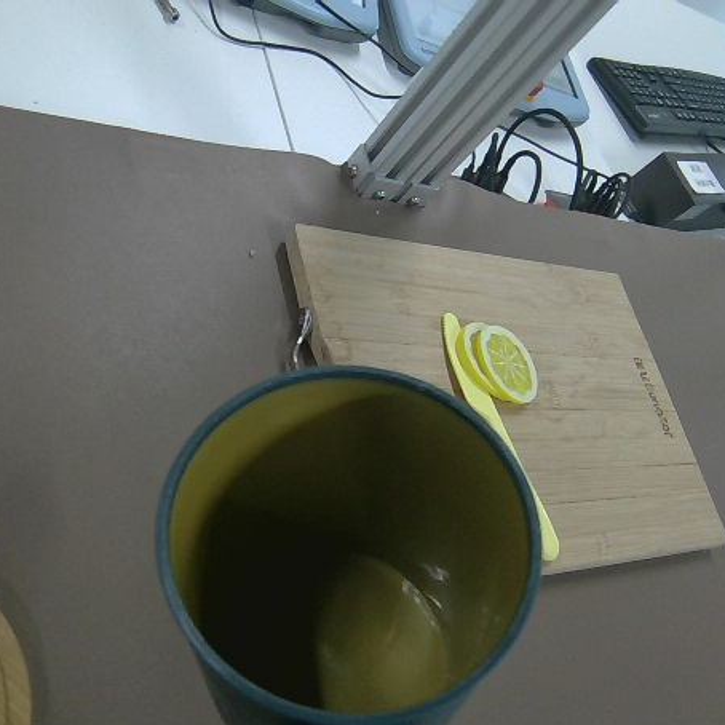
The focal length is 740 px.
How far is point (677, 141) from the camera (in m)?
1.15
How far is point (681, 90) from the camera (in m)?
1.20
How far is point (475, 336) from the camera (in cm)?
51.3
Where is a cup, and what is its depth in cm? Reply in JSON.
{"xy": [348, 543], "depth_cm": 21.7}
